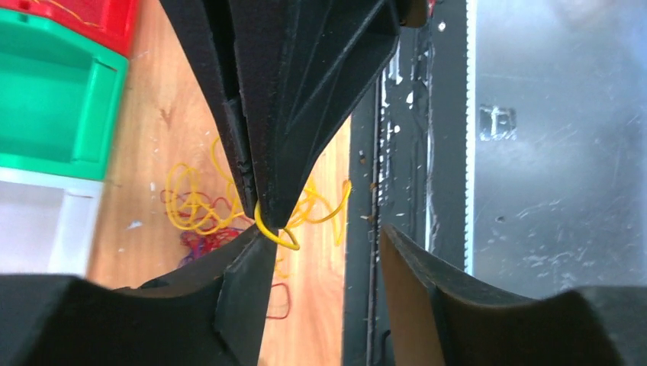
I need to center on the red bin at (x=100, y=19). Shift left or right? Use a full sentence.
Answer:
To center on the red bin at (x=100, y=19), the arm must translate left.
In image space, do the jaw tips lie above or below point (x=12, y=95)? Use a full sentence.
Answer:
The jaw tips appear below point (x=12, y=95) in the picture.
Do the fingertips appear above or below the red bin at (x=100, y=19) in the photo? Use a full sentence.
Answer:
The fingertips appear below the red bin at (x=100, y=19) in the photo.
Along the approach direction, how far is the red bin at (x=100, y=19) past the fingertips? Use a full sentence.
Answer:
Measured along the approach axis, the fingertips are short of the red bin at (x=100, y=19) by 0.217 m.
